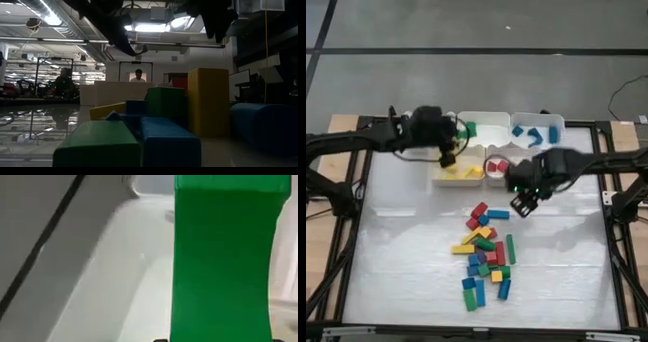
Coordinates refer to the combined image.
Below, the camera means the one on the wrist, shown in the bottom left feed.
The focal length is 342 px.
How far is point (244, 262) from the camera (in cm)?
9.4
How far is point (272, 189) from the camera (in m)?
0.087
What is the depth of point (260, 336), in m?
0.092
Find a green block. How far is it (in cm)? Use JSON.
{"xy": [226, 276], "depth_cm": 9.5}
